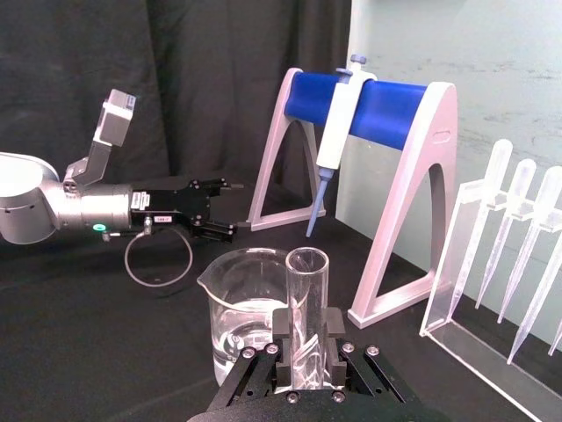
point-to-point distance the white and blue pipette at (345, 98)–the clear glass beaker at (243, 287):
24.9 cm
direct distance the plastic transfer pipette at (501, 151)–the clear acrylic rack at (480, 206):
5.3 cm
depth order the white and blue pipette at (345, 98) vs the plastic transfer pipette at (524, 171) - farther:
The white and blue pipette
